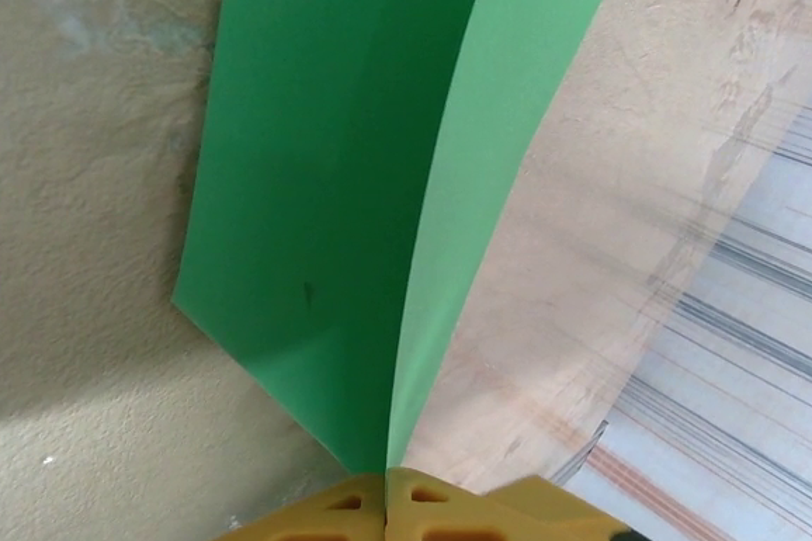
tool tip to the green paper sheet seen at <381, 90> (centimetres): 7
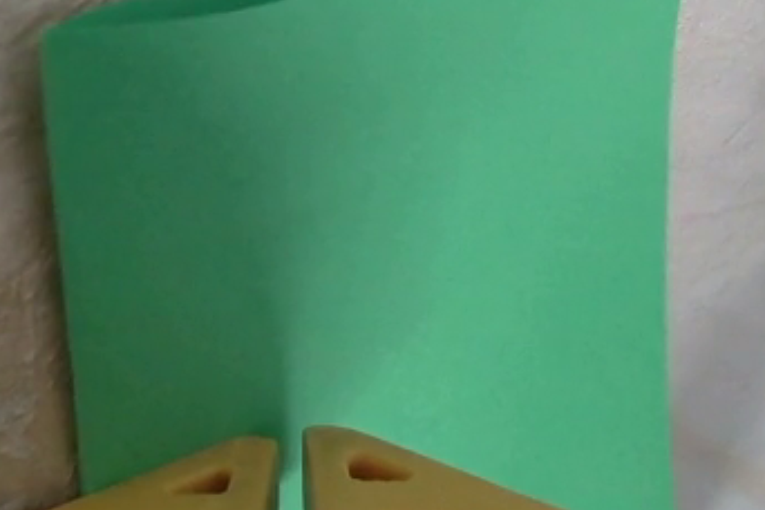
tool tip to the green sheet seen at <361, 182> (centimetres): 3
